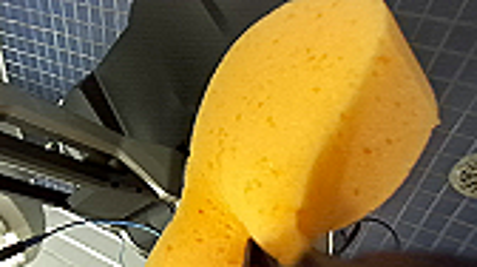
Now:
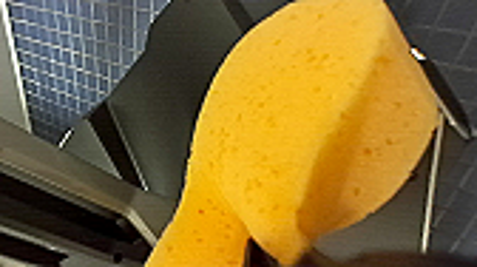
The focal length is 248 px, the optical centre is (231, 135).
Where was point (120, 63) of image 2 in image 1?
[103, 43]
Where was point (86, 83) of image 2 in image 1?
[70, 63]
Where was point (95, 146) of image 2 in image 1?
[86, 111]
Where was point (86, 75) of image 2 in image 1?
[70, 55]
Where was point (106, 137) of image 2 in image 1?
[96, 104]
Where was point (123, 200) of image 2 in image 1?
[116, 138]
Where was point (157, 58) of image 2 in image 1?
[139, 31]
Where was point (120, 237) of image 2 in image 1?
[114, 169]
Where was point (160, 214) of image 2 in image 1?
[145, 151]
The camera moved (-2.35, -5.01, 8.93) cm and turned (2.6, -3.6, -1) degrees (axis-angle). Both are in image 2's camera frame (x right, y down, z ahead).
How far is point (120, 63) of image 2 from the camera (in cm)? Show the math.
In image 1: (103, 43)
Lens distortion: small
Without the rotation = (103, 43) rotated by (-2.6, 3.6, 1) degrees = (125, 56)
Disparity in y = 56 − 63 = -7 px, too small to triangulate
Depth ≈ 72.3 cm
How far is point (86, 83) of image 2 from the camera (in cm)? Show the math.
In image 1: (70, 63)
Lens distortion: small
Without the rotation = (70, 63) rotated by (-2.6, 3.6, 1) degrees = (94, 75)
Disparity in x = 94 − 86 = 8 px, too small to triangulate
Depth ≈ 81.5 cm
